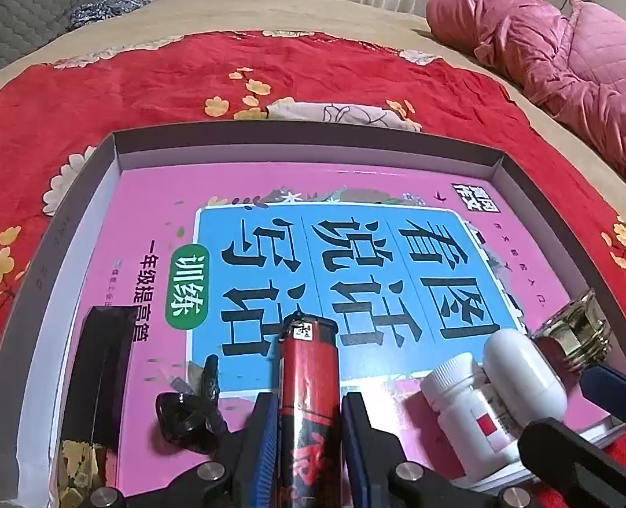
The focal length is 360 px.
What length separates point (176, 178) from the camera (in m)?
0.216

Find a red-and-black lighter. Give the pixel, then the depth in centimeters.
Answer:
(309,423), 10.9 centimeters

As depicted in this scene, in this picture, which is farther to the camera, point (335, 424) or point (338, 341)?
point (338, 341)

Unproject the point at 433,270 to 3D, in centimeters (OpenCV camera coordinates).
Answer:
(6.5, 0.8, 18.5)

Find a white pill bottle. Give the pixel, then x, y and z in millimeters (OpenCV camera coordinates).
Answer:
[470,417], at (55, 55, 105)

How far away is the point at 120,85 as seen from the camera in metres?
0.331

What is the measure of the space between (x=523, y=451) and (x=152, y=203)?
0.218 m

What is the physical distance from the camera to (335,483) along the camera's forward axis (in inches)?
3.85

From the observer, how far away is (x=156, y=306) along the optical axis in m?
0.148

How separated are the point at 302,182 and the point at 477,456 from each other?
0.602 ft

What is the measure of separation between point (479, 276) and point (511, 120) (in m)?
0.346

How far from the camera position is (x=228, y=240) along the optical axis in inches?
7.16

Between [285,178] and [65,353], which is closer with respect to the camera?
[65,353]

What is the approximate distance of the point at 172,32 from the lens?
551 millimetres

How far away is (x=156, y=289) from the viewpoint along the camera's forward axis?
0.506 feet

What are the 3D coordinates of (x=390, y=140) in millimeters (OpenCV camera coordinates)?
(56, -84, 247)

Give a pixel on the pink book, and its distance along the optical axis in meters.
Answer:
(154, 278), 0.158 meters

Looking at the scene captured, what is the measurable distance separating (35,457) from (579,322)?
0.242 meters

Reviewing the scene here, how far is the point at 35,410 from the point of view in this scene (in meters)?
0.098

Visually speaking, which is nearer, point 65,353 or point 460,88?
point 65,353
